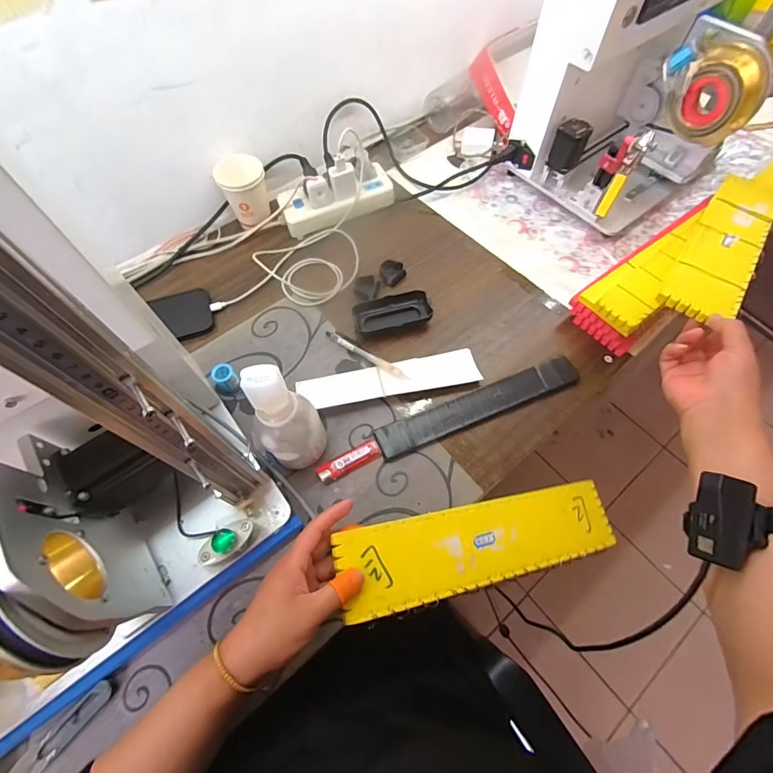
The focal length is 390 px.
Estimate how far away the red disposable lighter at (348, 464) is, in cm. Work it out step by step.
Edge pixels: (318, 477), (378, 446)
True size across the view ~ 8.4 cm
Apparent size = sqrt((378 - 318)**2 + (477 - 446)**2) = 68 px
Distance = focal length * true size / apparent size = 390 * 8.4 / 68 = 48.2 cm
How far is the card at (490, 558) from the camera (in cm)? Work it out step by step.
Edge pixels: (336, 572), (599, 499)
True size across the view ~ 30.4 cm
Apparent size = sqrt((599 - 336)**2 + (572 - 499)**2) = 273 px
Distance = focal length * true size / apparent size = 390 * 30.4 / 273 = 43.4 cm
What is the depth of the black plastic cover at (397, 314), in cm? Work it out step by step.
Edge pixels: (353, 322), (431, 307)
True size across the view ~ 11.7 cm
Apparent size = sqrt((431 - 353)**2 + (322 - 307)**2) = 79 px
Distance = focal length * true size / apparent size = 390 * 11.7 / 79 = 57.8 cm
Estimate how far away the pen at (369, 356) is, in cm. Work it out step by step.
Edge pixels: (326, 332), (406, 378)
True size across the view ~ 12.9 cm
Apparent size = sqrt((406 - 326)**2 + (378 - 332)**2) = 92 px
Distance = focal length * true size / apparent size = 390 * 12.9 / 92 = 54.7 cm
